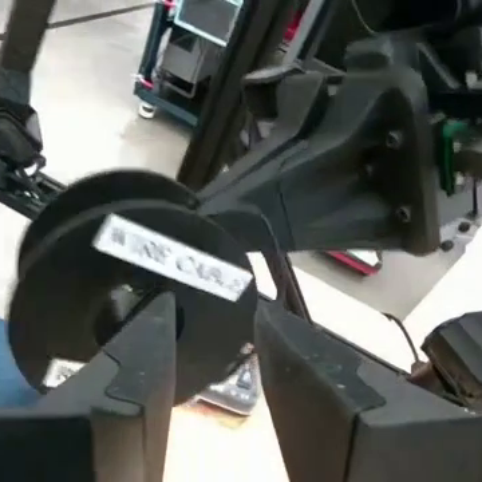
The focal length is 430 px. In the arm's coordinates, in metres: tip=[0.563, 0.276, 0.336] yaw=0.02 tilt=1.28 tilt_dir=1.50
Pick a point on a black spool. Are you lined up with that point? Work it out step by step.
Black spool: at (129, 289)
Spot straight below the gripper: (201, 352)
Error right in the picture ≈ -0.023 m
Error up in the picture ≈ 0.003 m
Picture right, in the arm's axes = (cos(yaw), sin(yaw)) = (cos(0.02), sin(0.02)) = (1.000, 0.020)
Picture up, in the arm's axes = (-sin(yaw), cos(yaw)) = (-0.020, 1.000)
Move = error right × picture right + error up × picture up = -0.023 × (1.000, 0.020) + 0.003 × (-0.020, 1.000) = (-0.023, 0.003) m
New position = tip + move = (0.563, 0.276) + (-0.023, 0.003) = (0.540, 0.279) m
Length of the move = √((-0.023)² + 0.003²) = 0.023 m
Lined up (within 0.02 m)? 0.023 ≥ 0.02, so no
